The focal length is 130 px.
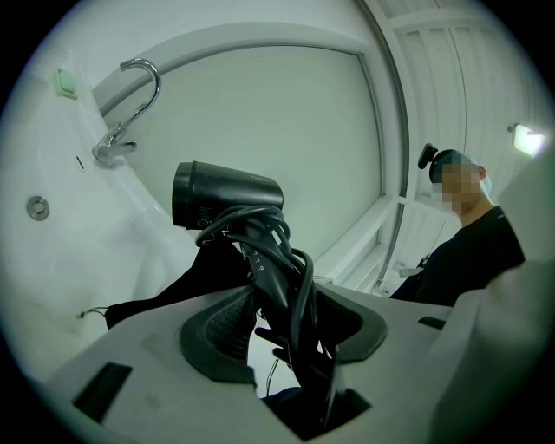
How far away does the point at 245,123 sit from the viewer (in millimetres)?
484

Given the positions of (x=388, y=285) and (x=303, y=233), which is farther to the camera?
(x=388, y=285)

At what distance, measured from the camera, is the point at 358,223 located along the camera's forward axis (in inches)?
49.98

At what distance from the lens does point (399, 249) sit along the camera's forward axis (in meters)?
1.755

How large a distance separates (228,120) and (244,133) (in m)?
0.087

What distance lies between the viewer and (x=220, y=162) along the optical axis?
19.78 inches

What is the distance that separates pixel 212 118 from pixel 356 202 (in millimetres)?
1301

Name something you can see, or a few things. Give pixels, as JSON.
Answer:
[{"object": "faucet", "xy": [109, 150]}, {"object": "barrel", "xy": [225, 195]}]

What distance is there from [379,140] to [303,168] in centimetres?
107.2

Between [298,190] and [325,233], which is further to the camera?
[325,233]

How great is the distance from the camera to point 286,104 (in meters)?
0.525

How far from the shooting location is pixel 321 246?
112.6 cm

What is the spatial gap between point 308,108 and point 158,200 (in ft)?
2.846

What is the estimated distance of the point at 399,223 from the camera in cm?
158.2

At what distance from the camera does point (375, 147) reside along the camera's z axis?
1.038 m

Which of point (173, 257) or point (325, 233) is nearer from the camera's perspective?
point (173, 257)

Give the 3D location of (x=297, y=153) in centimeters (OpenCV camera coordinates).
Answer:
(10.8, -37.2, 66.8)

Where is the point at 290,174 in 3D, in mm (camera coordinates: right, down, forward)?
(70, -259, 697)
